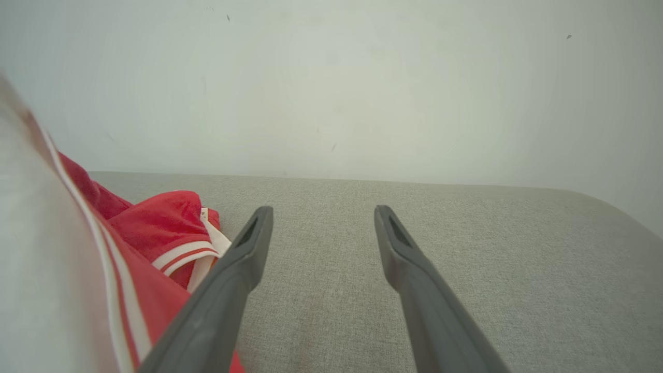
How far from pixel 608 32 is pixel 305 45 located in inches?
18.15

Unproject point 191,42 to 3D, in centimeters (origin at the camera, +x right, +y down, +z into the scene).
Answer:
(-25.7, -26.4, 46.2)

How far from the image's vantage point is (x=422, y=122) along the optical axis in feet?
1.52

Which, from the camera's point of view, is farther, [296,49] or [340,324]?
[296,49]

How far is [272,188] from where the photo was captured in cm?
37.1

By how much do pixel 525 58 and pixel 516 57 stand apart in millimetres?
14

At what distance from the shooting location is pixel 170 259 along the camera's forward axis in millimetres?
187

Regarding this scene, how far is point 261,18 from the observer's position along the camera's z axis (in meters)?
0.42

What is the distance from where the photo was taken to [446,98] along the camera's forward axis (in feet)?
1.44

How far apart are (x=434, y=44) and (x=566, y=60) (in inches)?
7.99

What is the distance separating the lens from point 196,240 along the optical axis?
0.21 metres

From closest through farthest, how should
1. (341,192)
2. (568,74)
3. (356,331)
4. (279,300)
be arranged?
(356,331) → (279,300) → (341,192) → (568,74)

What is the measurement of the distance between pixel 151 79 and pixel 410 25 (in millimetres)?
508

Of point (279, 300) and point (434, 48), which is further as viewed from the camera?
point (434, 48)

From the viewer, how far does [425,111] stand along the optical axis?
0.45 metres

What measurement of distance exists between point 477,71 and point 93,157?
2.936 ft

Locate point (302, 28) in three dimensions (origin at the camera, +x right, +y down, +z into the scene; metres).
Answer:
(-0.047, -0.264, 0.422)

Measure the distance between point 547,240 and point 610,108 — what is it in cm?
33.1

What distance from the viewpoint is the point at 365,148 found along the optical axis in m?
0.51

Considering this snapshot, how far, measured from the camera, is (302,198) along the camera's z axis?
33.7 cm

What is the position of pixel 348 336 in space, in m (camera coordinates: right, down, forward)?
(0.013, 0.107, 0.178)

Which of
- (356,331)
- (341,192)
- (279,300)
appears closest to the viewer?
(356,331)
